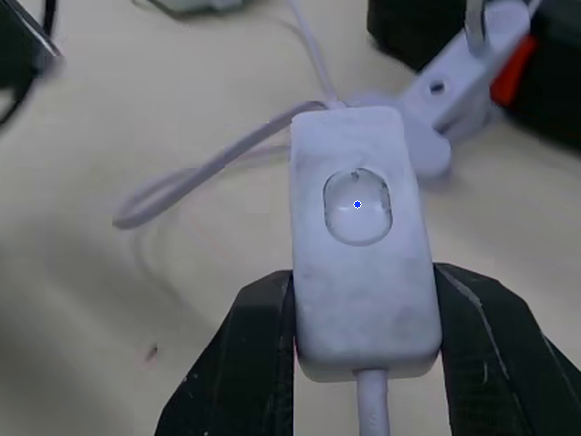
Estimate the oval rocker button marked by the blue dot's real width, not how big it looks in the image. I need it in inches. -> 0.5
